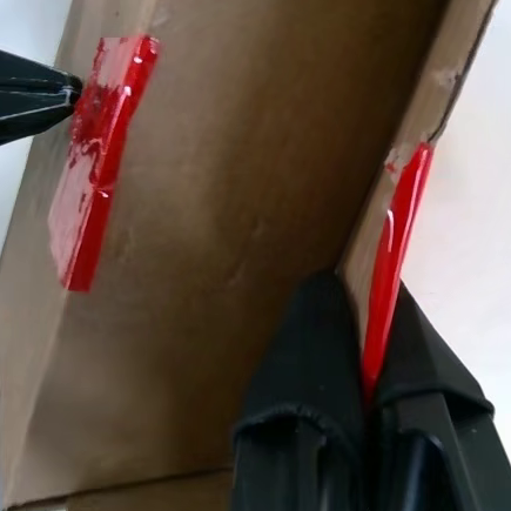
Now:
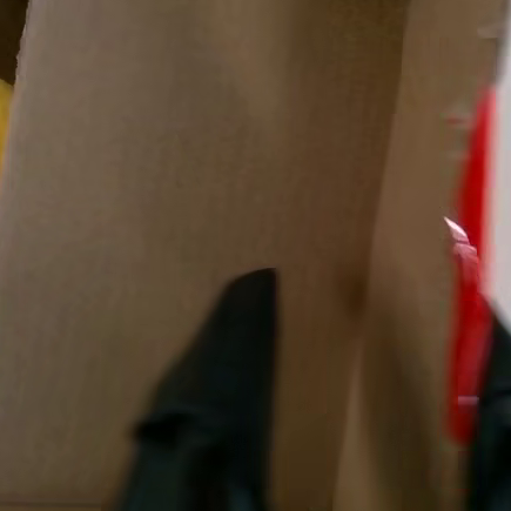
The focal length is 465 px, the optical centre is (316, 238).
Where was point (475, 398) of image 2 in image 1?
on the gripper
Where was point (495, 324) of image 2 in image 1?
on the gripper
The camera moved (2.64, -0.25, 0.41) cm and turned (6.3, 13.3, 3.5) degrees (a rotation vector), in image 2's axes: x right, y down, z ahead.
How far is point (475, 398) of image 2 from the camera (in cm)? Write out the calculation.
In image 1: it moves with the camera, so can't triangulate
Depth by eye ≈ 6.4 cm
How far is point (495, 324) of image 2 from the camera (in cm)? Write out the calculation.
In image 1: it moves with the camera, so can't triangulate
Depth by eye ≈ 6.5 cm
